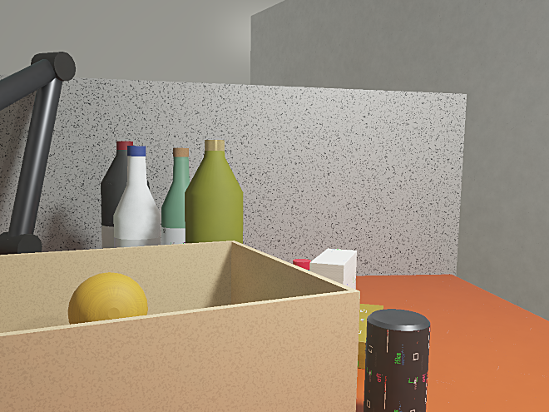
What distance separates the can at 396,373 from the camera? It's roughly 51.8cm from the lens.
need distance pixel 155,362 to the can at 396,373 They're about 25.6cm apart.
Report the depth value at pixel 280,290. About 58.7cm from the camera.
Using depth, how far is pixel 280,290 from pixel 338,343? Around 14.3cm, point to point.
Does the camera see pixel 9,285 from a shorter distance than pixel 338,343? no
